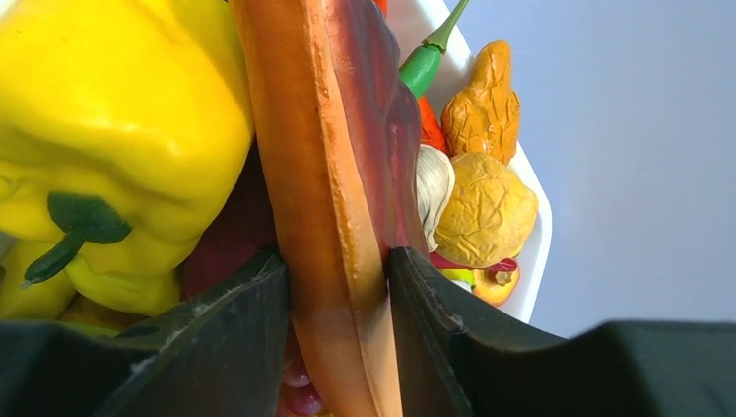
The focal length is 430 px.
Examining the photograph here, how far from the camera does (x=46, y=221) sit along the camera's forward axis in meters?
0.107

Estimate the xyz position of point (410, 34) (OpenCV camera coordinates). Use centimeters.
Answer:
(2.1, -8.8, 21.4)

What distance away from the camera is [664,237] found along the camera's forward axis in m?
0.376

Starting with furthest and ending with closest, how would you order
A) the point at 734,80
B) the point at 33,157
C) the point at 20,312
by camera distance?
the point at 734,80
the point at 20,312
the point at 33,157

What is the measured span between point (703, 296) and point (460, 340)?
1.379 feet

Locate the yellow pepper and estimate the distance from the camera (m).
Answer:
[100, 111], 0.086 m

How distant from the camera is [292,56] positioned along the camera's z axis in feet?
0.313

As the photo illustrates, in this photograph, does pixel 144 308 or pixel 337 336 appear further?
pixel 144 308

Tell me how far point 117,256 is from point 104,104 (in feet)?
0.166

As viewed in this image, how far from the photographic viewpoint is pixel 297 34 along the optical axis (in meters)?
0.093

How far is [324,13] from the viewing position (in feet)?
0.309

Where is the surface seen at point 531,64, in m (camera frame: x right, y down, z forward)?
(0.142, -0.125, 0.373)

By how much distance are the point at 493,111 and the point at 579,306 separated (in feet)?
0.943

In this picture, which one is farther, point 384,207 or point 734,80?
point 734,80

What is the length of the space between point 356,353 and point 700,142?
34.2 cm

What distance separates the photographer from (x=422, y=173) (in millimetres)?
190

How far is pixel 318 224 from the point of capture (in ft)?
0.368

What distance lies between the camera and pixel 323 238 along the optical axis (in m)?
0.114
